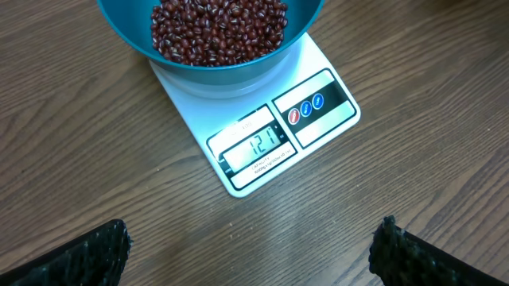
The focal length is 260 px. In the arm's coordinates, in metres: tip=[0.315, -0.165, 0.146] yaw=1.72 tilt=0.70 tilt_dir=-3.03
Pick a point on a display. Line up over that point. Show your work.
Display: pixel (260, 143)
Going straight down, the gripper lands at: (249, 219)
Offset right in the image ≈ 0.009 m
Offset up in the image ≈ 0.069 m
Image right, in the arm's axes = (cos(yaw), sin(yaw)) = (cos(1.72), sin(1.72)) = (-0.149, 0.989)
Image up, in the arm's axes = (-sin(yaw), cos(yaw)) = (-0.989, -0.149)
Move = offset right · image right + offset up · image up = 0.009 · (-0.149, 0.989) + 0.069 · (-0.989, -0.149) = (-0.070, -0.001) m
New position = tip + move = (0.315, -0.165) + (-0.070, -0.001) = (0.245, -0.166) m
Distance to move = √((-0.070)² + (-0.001)²) = 0.070 m
Lined up before the move (within 0.02 m)? 0.070 ≥ 0.02, so no
